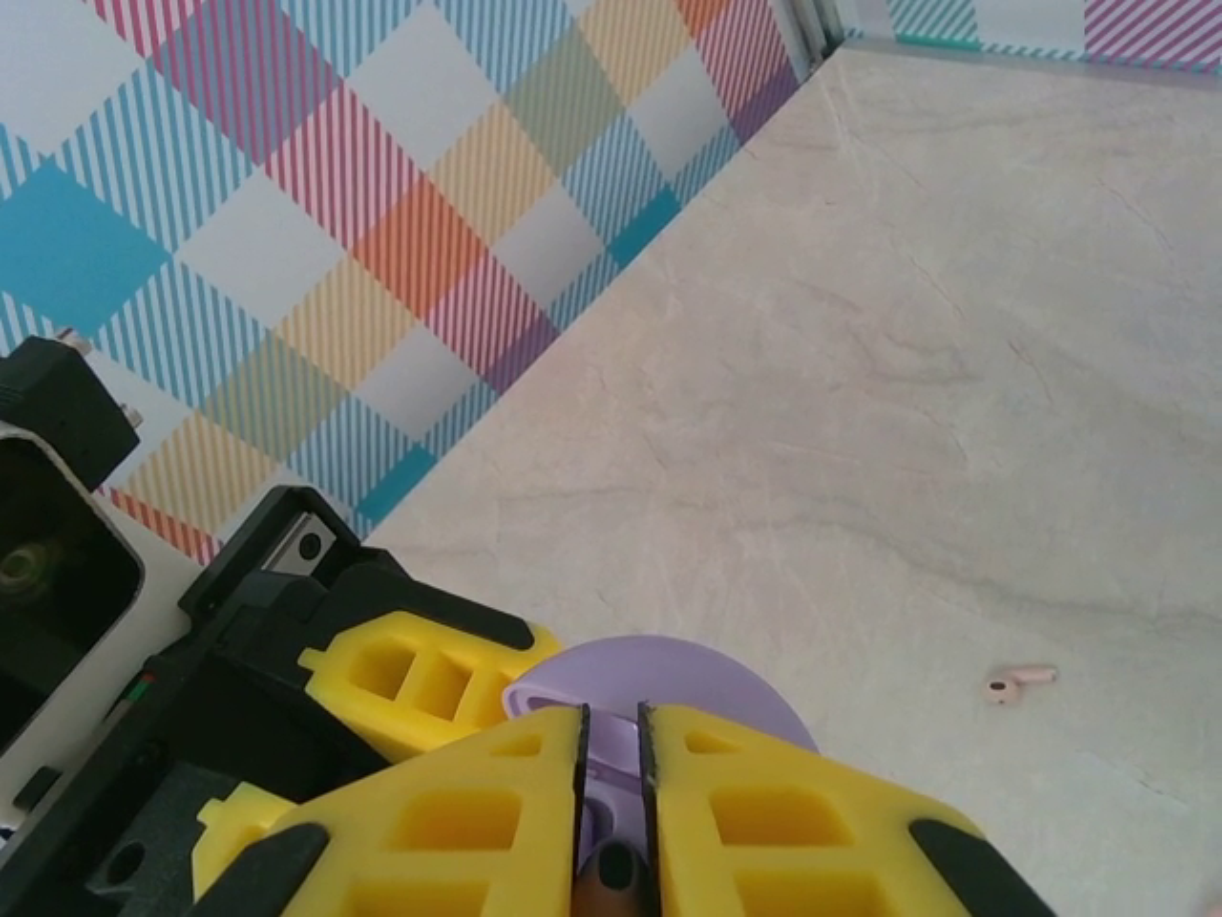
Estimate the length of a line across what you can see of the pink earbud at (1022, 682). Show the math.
True size: about 3.1 cm
Opposite edges: (986, 690), (1056, 676)
Size in the image = sqrt((1056 - 986)^2 + (690 - 676)^2) = 71 px
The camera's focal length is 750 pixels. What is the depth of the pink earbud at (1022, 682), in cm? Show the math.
Depth = focal length * true size / size in the image = 750 * 3.1 / 71 = 32.7 cm
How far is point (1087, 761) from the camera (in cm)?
32.3
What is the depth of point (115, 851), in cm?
11.2
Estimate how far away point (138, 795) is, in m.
0.12
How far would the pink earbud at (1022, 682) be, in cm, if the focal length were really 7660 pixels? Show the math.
Depth = focal length * true size / size in the image = 7660 * 3.1 / 71 = 334.5 cm
